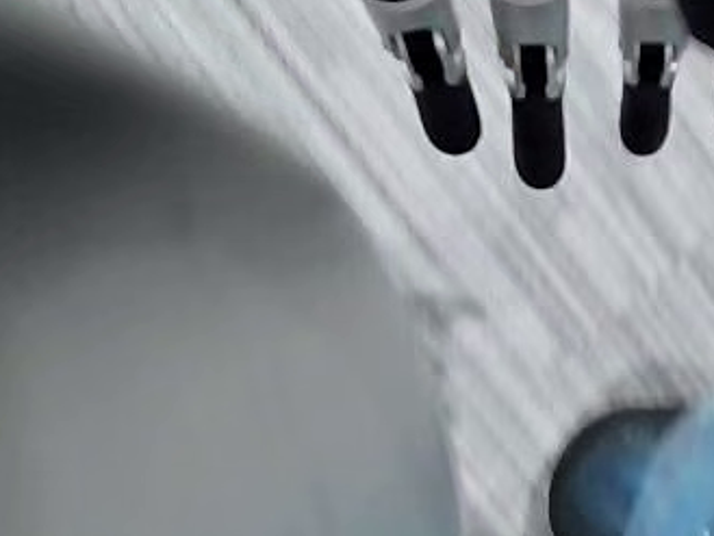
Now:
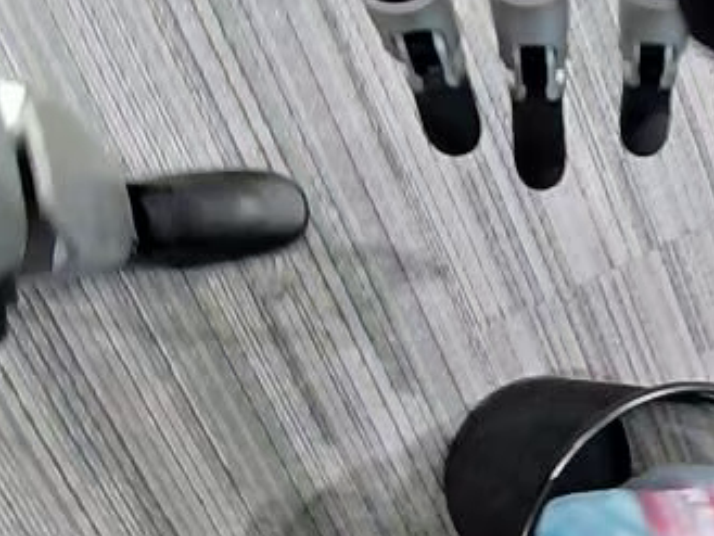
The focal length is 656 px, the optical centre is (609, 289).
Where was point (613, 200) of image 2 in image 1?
[632, 223]
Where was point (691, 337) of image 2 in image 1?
out of view
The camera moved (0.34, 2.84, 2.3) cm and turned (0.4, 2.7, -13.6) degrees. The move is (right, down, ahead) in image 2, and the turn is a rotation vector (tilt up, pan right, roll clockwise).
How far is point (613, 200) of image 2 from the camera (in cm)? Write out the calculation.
Match in image 1: (632, 223)
Lens distortion: small
With the camera's turn undone = (632, 223) rotated by (-0.4, -2.7, 13.6) degrees = (616, 231)
Disparity in y = 231 − 200 = 31 px
Pixels from centre = 231 − 289 = -58 px
Depth = (focal length × move down − pixels from centre × move ahead) / disparity = (656 × 2.84 − (-58) × 2.3) / 31 = (1863.04 − (-133.4)) / 31 = 1996.44 / 31 = 64.4 cm
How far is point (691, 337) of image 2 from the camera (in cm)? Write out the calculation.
Match in image 1: out of view, so can't triangulate
Depth by eye ≈ 68.5 cm
